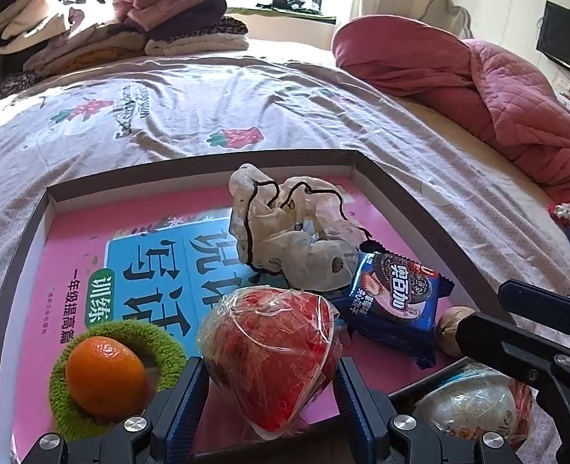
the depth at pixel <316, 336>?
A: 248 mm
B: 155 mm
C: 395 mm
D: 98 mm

D

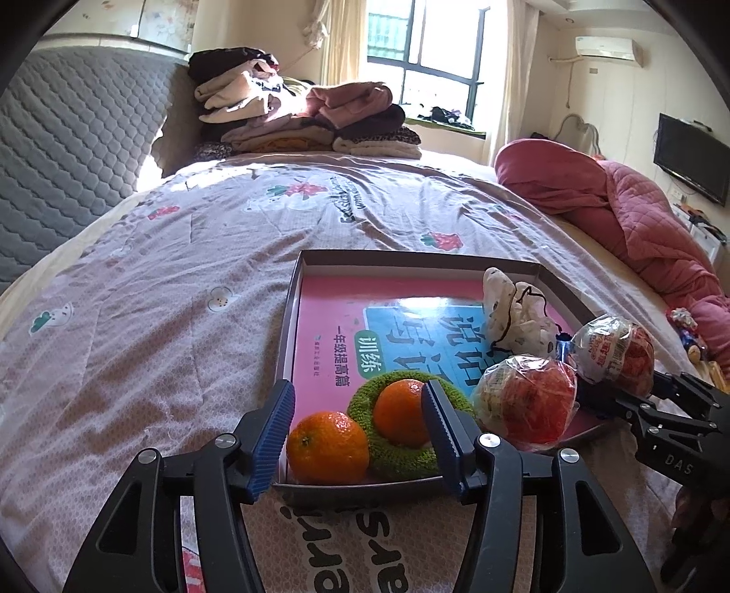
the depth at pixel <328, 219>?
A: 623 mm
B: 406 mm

B

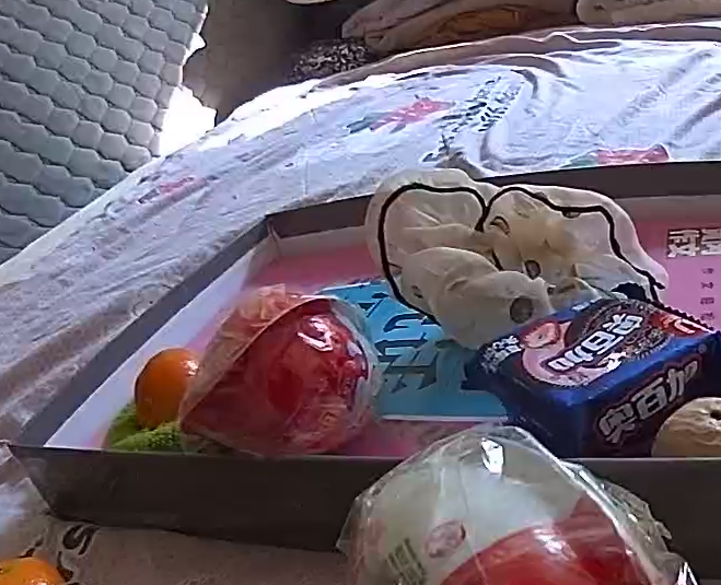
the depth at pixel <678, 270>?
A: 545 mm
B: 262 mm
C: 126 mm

B

